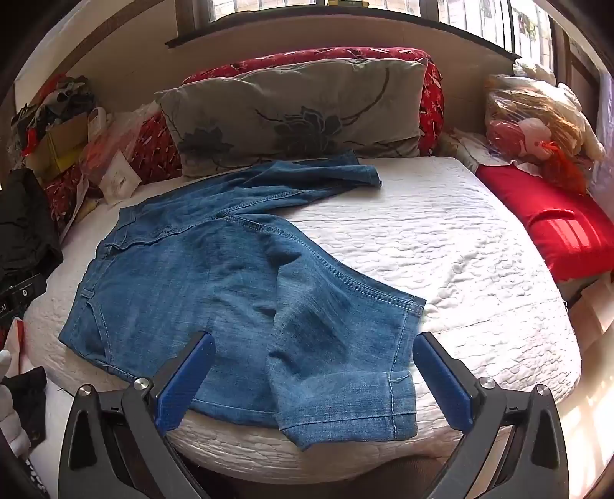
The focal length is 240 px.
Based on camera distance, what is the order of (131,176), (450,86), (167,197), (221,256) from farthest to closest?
1. (450,86)
2. (131,176)
3. (167,197)
4. (221,256)

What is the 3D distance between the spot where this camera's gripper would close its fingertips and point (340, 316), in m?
0.107

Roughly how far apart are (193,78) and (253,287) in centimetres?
62.5

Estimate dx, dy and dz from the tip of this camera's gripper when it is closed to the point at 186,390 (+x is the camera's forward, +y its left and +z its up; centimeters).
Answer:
(-5.2, 5.3, -1.6)

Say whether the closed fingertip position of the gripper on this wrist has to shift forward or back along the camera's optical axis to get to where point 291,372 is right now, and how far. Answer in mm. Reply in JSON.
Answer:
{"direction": "forward", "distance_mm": 46}

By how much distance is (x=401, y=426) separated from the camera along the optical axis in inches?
4.01

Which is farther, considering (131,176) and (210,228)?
(131,176)

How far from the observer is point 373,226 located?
13.23 inches

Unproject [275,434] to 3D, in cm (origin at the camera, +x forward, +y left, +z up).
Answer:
(17.9, 3.5, -16.2)

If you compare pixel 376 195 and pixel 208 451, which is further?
pixel 376 195

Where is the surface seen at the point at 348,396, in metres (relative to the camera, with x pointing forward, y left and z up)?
(0.125, -0.022, -0.080)

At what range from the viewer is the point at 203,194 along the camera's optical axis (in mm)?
407

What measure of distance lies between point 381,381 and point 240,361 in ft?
0.457

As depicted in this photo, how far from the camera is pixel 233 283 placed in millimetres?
262

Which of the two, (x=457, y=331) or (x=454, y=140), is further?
(x=454, y=140)

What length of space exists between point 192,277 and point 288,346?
0.172m

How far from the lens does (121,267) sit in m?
0.287

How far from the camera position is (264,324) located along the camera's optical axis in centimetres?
23.8

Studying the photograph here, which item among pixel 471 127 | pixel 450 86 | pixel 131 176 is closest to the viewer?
pixel 131 176

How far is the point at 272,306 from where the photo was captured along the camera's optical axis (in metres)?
0.249

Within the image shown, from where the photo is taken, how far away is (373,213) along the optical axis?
358 mm

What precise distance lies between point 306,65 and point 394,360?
569 mm

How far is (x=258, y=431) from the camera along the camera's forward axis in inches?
7.08

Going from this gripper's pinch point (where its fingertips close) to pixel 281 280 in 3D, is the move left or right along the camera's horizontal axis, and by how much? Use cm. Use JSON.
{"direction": "left", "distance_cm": 3.2}

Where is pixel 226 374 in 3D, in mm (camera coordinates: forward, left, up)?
(202, 83, -109)

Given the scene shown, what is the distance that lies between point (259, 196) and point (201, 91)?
336mm

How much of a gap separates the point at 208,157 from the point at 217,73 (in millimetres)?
249
